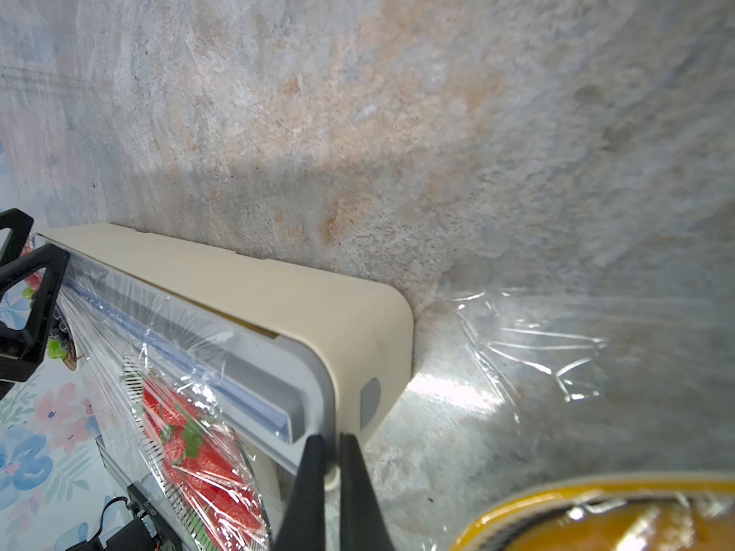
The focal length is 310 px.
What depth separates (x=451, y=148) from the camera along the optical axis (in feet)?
0.37

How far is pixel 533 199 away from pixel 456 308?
0.149 feet

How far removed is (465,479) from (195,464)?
0.615 ft

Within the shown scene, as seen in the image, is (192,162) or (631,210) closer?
(631,210)

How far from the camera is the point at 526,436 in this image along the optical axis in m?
0.12

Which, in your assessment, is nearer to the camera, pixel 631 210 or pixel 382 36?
pixel 631 210

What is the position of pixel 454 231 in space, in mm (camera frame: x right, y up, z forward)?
(32, 16, 120)

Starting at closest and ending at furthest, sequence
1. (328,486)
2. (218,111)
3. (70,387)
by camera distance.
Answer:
(328,486), (218,111), (70,387)

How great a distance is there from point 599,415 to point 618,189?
6.8 cm

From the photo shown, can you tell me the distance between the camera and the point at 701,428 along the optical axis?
0.10 m

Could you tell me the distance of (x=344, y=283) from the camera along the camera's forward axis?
0.14 meters

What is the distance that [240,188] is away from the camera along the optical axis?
0.18 metres

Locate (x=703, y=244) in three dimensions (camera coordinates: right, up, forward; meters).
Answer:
(0.086, 0.007, 0.088)

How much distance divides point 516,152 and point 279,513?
0.21 m

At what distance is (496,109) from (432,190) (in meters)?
0.03

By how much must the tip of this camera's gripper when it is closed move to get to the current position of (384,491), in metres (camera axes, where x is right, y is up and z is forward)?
(0.016, -0.063, 0.081)

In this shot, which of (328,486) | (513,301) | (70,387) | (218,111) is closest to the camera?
(328,486)

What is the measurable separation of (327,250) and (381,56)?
3.14 inches

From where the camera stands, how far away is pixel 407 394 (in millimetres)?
151

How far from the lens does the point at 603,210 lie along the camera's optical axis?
96 mm

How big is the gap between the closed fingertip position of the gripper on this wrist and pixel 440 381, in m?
0.06

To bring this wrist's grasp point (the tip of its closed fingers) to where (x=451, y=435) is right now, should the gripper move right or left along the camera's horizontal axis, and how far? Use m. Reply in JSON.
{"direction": "right", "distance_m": 0.045}

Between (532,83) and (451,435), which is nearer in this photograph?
(532,83)

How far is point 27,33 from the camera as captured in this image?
0.30m

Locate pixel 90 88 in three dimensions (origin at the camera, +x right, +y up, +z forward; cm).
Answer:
(-24.4, 15.5, 25.3)

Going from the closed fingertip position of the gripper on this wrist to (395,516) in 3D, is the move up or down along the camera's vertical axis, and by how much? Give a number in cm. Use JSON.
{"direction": "down", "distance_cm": 7.6}

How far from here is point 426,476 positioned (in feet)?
0.51
